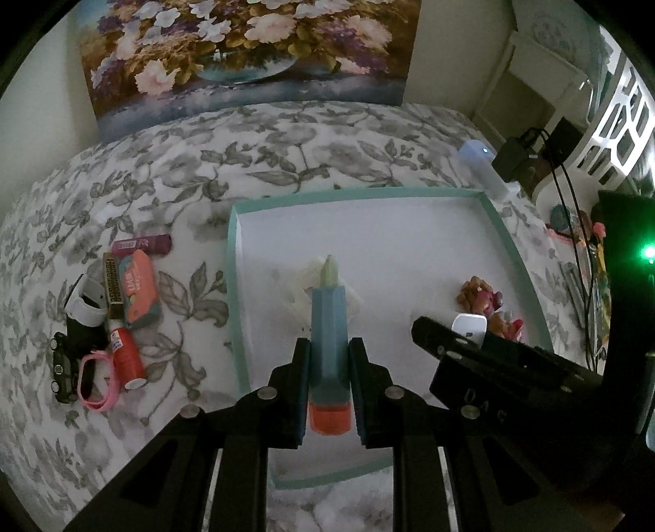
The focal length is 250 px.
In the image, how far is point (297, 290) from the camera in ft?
0.621

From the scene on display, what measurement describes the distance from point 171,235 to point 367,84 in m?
0.398

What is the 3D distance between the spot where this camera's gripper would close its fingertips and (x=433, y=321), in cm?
7.0

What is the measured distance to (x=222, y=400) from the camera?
0.171 m

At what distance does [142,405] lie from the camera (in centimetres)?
15.6

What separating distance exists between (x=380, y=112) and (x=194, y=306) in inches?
16.25

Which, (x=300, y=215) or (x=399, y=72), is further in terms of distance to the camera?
(x=399, y=72)

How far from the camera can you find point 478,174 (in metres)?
0.320

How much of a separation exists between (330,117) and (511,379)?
1.314ft

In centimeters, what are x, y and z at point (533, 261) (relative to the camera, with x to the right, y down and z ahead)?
(28.9, -2.7, 26.4)

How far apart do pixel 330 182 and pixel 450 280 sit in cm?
16.7

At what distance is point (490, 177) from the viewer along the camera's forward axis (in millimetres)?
301

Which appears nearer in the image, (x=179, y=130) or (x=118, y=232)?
(x=118, y=232)

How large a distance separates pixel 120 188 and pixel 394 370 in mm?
404

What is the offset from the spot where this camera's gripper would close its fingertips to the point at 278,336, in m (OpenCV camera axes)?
(-0.038, 0.009, 0.064)

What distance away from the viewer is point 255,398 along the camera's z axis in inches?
2.91

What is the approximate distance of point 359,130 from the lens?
12.73 inches

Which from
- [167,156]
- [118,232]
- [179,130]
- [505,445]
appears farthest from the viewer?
[179,130]

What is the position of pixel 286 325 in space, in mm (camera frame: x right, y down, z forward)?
(-32, 35, 199)

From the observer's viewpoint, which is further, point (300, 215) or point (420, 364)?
point (300, 215)

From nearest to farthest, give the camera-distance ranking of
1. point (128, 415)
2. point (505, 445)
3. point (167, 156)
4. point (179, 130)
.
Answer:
point (505, 445) → point (128, 415) → point (167, 156) → point (179, 130)

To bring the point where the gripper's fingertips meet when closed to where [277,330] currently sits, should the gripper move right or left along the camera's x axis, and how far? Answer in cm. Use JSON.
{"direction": "left", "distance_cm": 3.9}

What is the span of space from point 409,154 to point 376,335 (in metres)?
0.261

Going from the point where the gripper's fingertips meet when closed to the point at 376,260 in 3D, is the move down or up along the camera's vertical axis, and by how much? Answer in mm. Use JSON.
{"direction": "up", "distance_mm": 54}

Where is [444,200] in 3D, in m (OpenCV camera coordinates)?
(0.140, -0.095, 0.264)

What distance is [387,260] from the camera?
9.15 inches

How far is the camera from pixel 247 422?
63 mm
